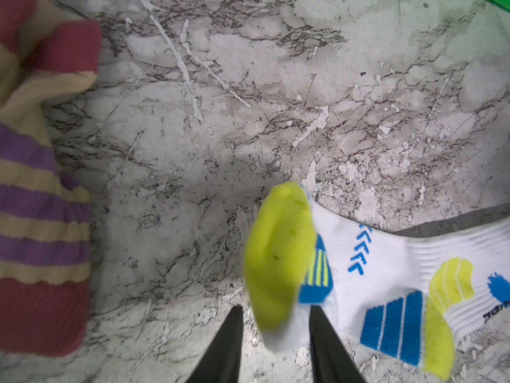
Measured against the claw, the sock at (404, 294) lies right.
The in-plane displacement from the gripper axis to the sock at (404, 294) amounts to 116 millimeters right and 70 millimeters down.
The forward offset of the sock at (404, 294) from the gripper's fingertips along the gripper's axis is 69 millimeters.
